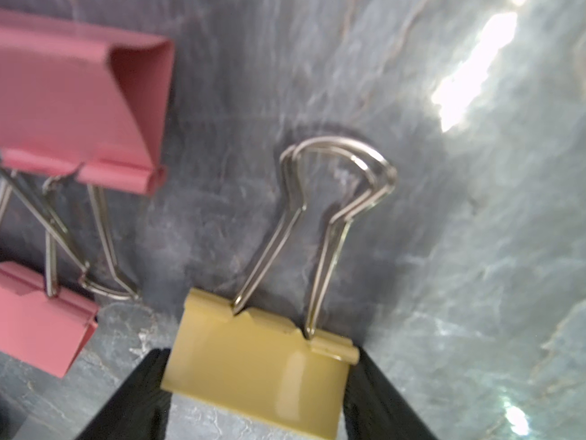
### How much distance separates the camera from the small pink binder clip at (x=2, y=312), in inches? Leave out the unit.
3.4

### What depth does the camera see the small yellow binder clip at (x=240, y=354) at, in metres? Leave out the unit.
0.087

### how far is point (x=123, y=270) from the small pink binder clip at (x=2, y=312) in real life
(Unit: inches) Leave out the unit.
1.6

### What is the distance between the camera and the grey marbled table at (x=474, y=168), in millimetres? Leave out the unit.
61

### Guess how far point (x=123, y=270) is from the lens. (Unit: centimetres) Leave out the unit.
9.0

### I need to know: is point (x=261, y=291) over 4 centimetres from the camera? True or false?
true

